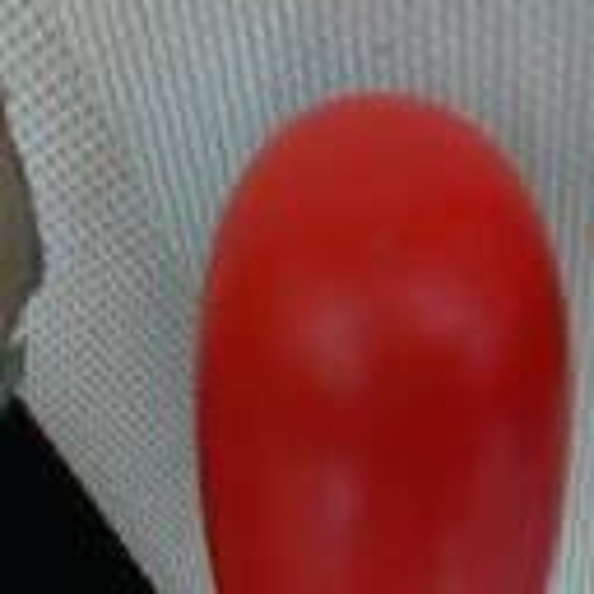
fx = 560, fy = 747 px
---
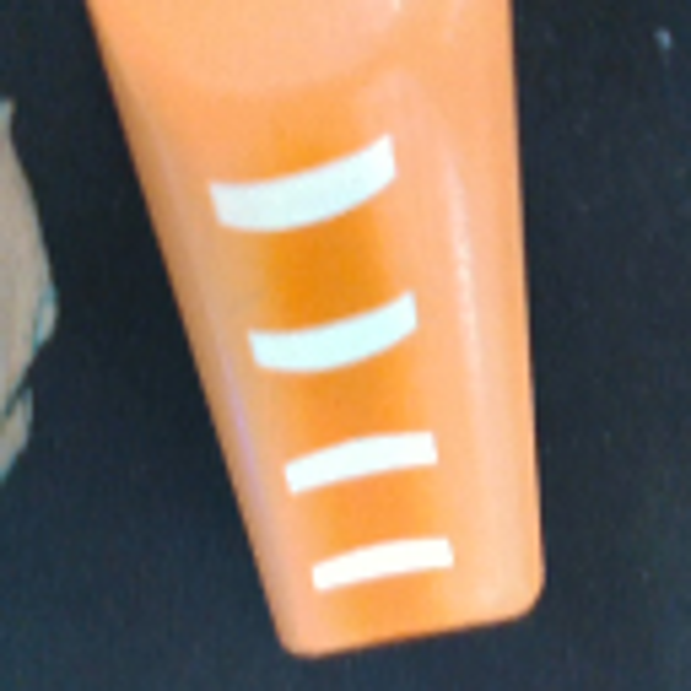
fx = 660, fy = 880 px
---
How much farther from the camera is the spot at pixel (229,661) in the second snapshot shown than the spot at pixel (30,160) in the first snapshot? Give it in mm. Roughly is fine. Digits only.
46
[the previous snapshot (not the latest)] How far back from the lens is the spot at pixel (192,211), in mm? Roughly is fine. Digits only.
114
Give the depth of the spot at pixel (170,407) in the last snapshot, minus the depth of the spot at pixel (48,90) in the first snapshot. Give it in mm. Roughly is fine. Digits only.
23
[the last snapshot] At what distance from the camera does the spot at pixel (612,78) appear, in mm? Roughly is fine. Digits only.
104
